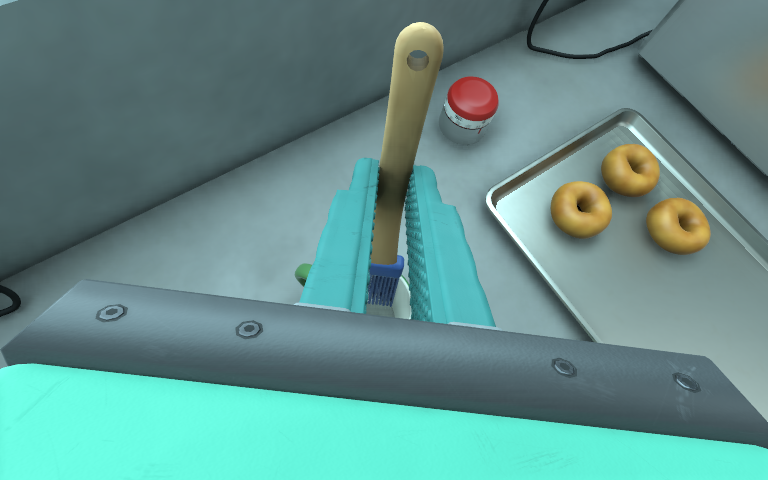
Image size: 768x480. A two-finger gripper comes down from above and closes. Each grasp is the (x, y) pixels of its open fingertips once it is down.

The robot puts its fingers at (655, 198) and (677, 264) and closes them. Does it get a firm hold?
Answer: Yes

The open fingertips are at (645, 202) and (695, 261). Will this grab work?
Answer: Yes

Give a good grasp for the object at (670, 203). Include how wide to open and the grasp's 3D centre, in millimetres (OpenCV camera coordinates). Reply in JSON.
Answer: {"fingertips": [[646, 199], [694, 262]], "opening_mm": 90, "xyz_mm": [346, -11, 485]}

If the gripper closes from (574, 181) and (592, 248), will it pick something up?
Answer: Yes

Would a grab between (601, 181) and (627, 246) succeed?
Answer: No

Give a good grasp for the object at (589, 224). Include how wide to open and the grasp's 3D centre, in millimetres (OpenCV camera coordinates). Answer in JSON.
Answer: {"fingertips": [[548, 186], [602, 242]], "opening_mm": 90, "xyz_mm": [229, -31, 481]}

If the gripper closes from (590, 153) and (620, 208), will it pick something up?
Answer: No

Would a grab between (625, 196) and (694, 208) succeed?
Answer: No

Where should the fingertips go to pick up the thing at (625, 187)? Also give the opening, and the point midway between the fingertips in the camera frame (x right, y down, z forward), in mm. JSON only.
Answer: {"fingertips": [[612, 144], [617, 205]], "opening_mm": 90, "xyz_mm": [292, -83, 507]}

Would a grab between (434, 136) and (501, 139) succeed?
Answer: No

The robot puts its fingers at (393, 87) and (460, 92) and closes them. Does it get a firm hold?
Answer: No

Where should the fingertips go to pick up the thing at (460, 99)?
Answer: [[436, 99], [498, 124]]

